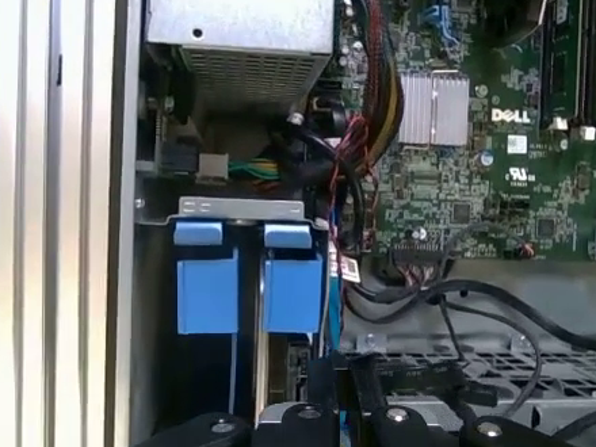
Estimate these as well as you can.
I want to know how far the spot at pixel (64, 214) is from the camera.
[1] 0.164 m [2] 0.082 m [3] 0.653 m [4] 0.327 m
[4]
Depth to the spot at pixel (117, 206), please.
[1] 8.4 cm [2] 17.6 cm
[2]
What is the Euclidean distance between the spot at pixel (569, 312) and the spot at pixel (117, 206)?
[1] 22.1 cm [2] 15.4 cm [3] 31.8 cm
[3]
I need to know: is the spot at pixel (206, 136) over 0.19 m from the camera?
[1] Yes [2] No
[1]
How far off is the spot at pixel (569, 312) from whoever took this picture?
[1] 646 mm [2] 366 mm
[2]
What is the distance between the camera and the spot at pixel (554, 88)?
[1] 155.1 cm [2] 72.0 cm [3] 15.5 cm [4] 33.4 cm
[4]
